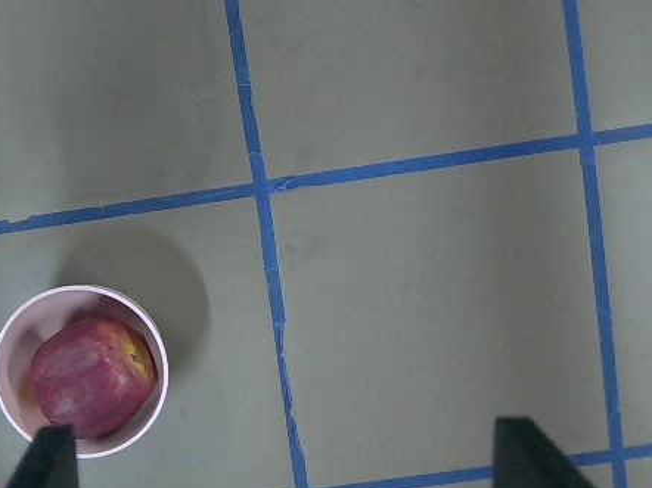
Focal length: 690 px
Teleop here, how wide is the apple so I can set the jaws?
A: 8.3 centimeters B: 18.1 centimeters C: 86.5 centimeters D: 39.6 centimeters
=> A: 8.3 centimeters
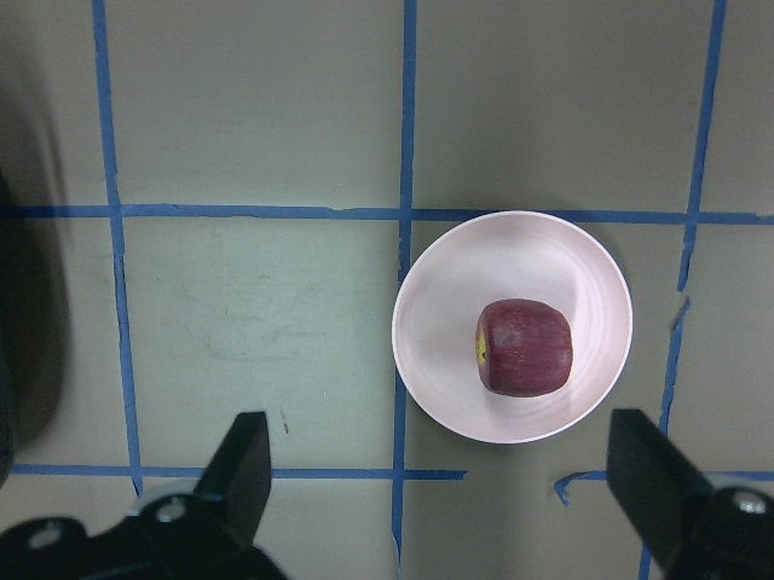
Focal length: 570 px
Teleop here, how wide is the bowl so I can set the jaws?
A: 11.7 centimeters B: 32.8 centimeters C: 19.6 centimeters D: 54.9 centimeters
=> C: 19.6 centimeters
